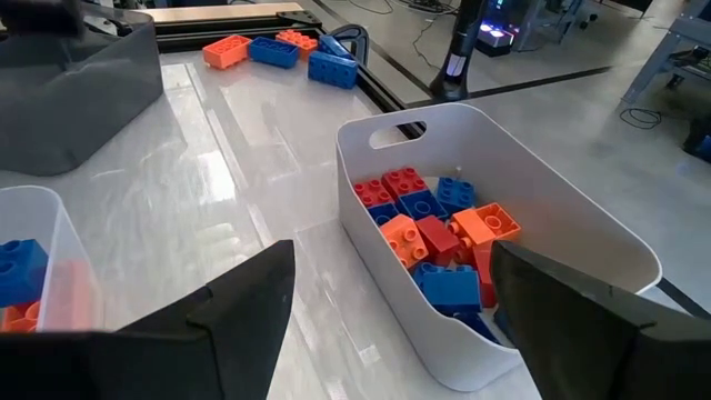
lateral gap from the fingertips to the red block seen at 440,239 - 0.05 meters right.
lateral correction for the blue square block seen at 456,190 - Right.
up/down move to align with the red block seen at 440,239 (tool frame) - 0.07 meters down.
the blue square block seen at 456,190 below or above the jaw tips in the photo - Above.
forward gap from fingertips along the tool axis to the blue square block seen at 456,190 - 0.21 meters.
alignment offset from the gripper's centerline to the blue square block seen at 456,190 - 0.08 meters right and 0.05 meters down.
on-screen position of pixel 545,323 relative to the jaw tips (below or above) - Below.
